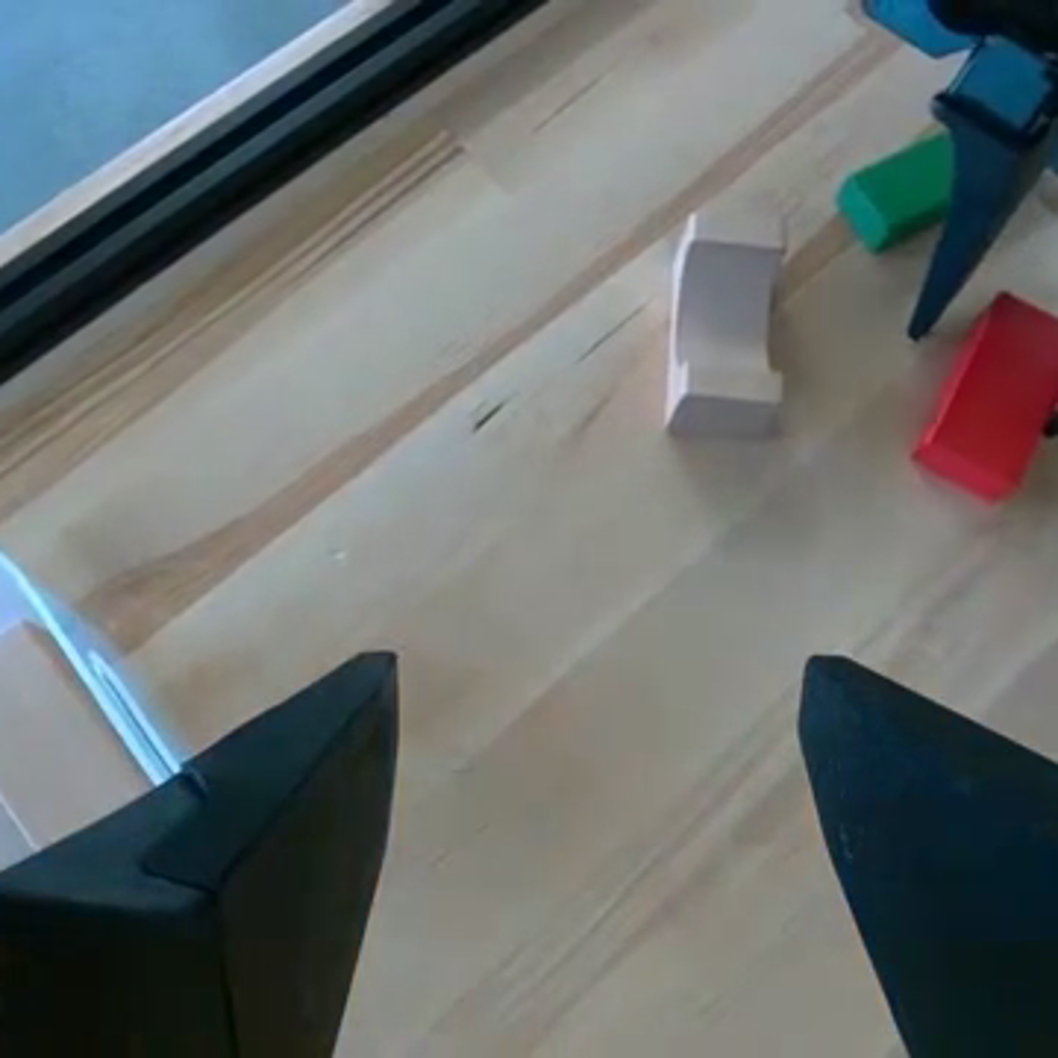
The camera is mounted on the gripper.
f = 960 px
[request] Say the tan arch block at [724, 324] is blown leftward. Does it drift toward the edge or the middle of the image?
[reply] the middle
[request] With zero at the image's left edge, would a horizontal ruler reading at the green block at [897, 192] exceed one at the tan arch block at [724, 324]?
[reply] yes
